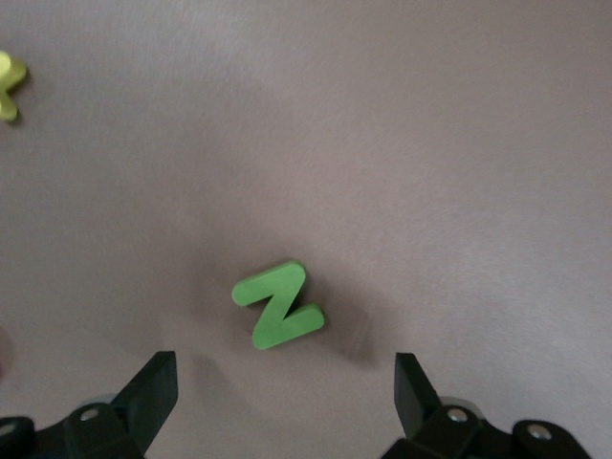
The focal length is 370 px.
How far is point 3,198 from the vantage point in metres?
0.155

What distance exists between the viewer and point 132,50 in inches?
5.81

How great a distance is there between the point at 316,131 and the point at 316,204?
3.0 cm

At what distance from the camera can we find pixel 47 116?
0.151 m

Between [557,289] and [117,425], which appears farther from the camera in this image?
[557,289]

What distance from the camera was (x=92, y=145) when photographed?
5.99 inches

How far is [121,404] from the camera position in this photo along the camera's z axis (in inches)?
4.50

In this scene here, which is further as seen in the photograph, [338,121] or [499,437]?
[338,121]

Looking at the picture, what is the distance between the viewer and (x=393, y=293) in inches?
6.26

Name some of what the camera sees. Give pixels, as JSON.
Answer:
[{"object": "yellow letter", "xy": [8, 86]}]

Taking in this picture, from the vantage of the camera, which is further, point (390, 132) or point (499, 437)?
point (390, 132)

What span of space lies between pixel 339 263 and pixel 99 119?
4.55 inches

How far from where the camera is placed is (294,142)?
0.498ft

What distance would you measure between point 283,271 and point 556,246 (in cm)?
11.6

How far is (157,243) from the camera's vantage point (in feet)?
0.515

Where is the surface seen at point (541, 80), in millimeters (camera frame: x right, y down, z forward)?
(94, -62, 149)

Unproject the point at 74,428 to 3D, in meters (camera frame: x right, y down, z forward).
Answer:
(-0.063, 0.052, 0.098)

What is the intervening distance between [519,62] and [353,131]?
7.2 centimetres
